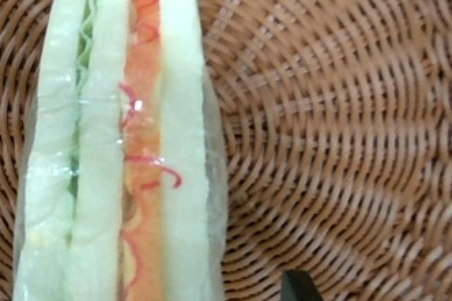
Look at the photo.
To get to the reddish-brown wicker basket @ (384, 48), must the sandwich @ (123, 184) move right or left in the picture?
Answer: Right
versus the sandwich @ (123, 184), is the reddish-brown wicker basket @ (384, 48) farther or closer in camera depth?
Answer: Farther
To reach the sandwich @ (123, 184), does the gripper need to move down or up in the image?
Answer: Up
is the reddish-brown wicker basket @ (384, 48) down or up from the sandwich @ (123, 184) in the frame
Answer: Up
